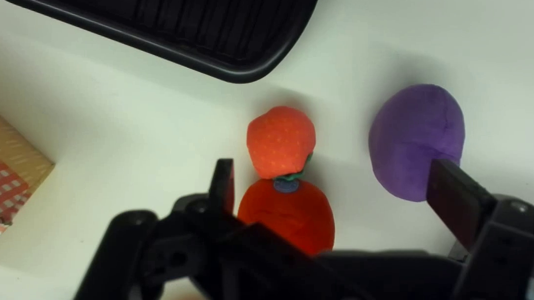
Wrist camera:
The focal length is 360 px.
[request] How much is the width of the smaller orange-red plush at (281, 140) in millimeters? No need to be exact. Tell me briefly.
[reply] roughly 55 mm
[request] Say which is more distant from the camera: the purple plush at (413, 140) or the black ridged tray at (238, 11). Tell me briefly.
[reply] the black ridged tray
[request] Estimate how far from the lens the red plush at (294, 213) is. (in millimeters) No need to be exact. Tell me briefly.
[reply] It's about 259 mm away.
